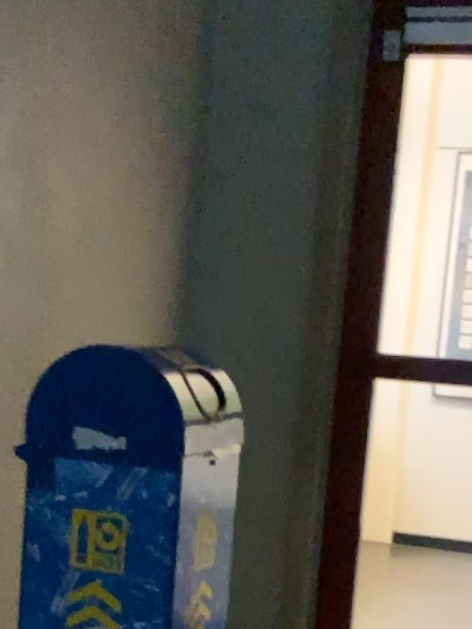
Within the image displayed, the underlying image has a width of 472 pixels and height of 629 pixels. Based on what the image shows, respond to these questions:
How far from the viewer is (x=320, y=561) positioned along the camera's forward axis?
13.7 ft

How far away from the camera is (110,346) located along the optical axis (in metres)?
3.49

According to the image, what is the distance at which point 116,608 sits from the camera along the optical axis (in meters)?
2.58

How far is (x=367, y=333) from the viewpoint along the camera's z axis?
419 cm

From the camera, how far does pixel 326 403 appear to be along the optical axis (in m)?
4.15

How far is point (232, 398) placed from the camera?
288 centimetres

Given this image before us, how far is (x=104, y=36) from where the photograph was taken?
3.43 m

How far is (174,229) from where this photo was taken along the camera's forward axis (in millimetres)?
4077

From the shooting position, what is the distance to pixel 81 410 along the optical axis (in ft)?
8.58
